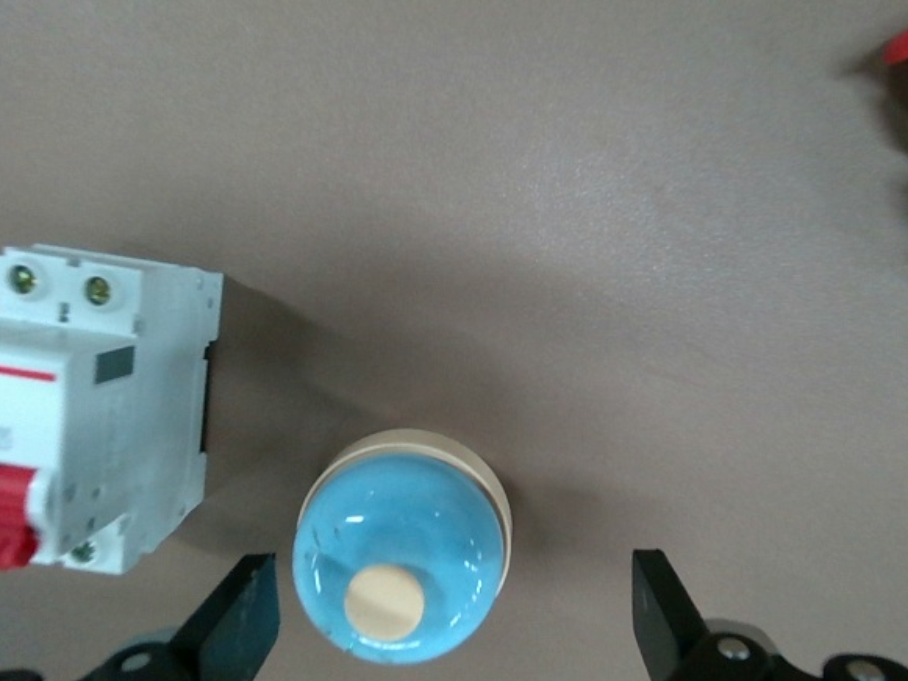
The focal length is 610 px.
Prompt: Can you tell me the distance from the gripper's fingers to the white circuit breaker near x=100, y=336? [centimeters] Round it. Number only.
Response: 10

